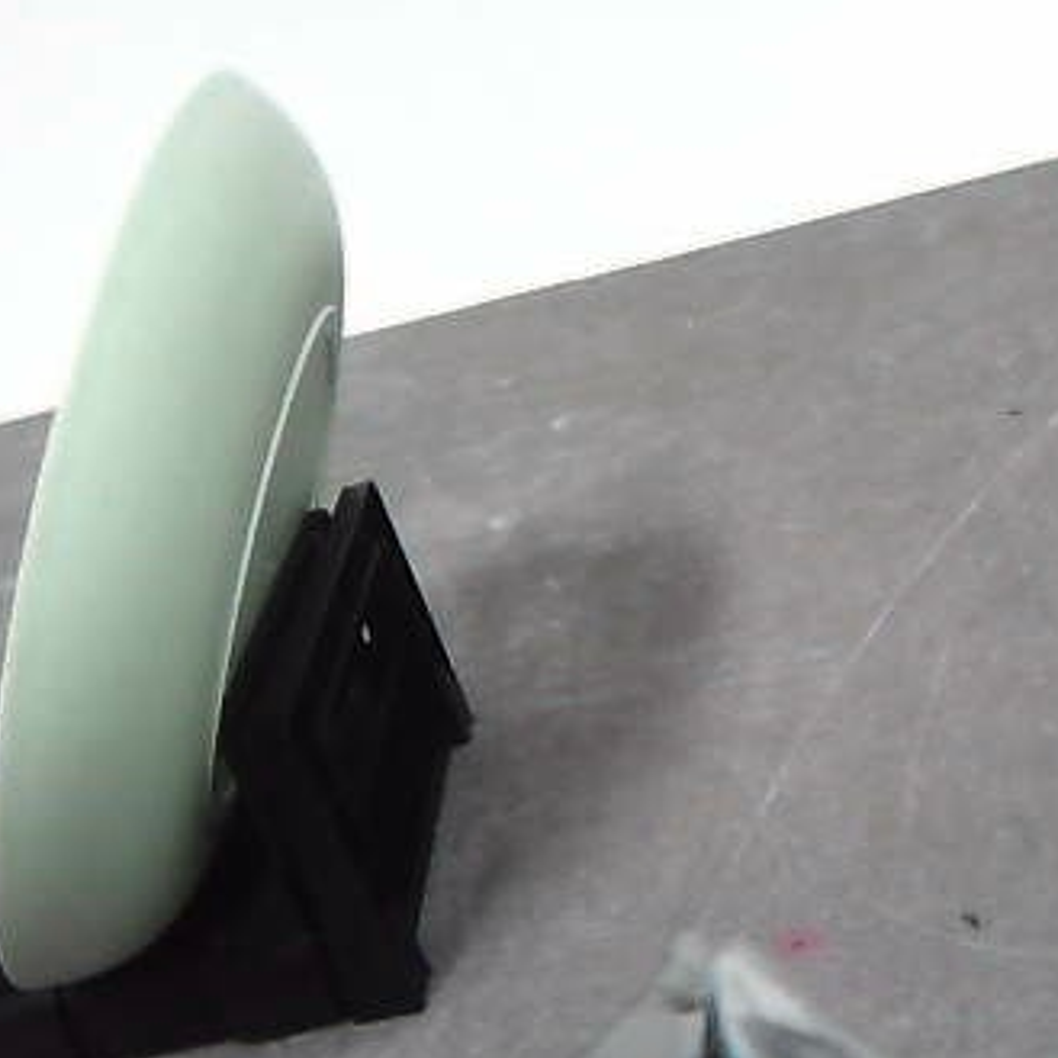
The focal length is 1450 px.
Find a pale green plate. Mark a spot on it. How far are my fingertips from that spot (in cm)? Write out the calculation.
Where the fingertips would meet: at (712, 989), depth ≈ 13.4 cm
Pale green plate: at (184, 455), depth ≈ 23.9 cm
Ahead = object depth - fingertip depth = 23.9 - 13.4 = 10.5 cm
Right of the fingertips ≈ -8.7 cm
Down from the fingertips ≈ -6.8 cm
Distance = sqrt(ahead^2 + right^2 + down^2) = sqrt(10.5^2 + (-8.7)^2 + (-6.8)^2) = 15.2 cm
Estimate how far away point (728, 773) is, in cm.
36.0
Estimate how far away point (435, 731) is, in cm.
39.1
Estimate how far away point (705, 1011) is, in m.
0.116
